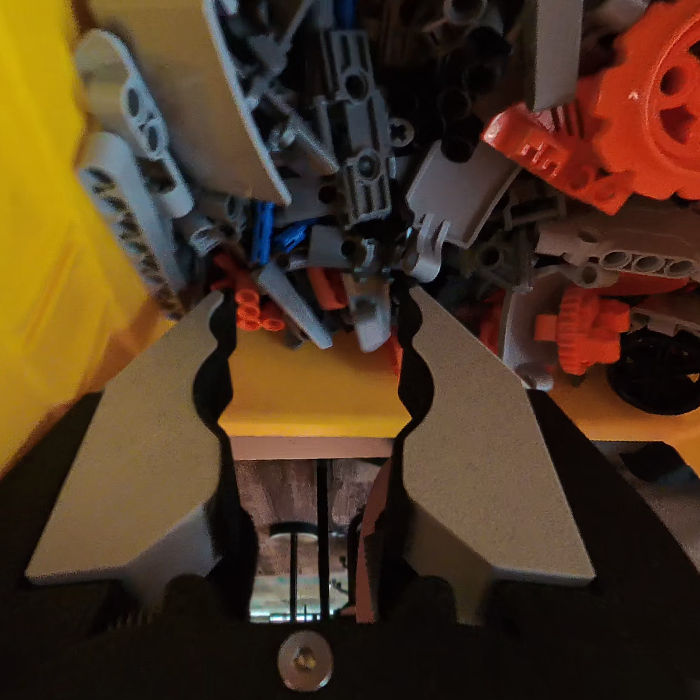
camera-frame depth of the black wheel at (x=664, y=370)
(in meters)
0.168
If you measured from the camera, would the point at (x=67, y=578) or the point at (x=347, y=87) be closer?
point at (x=67, y=578)
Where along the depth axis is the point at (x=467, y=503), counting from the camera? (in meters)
0.073
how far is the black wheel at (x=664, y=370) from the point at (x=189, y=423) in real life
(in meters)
0.159
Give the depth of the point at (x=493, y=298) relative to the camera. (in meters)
0.158
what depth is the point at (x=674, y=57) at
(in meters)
0.089
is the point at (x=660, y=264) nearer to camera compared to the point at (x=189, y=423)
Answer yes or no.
No.
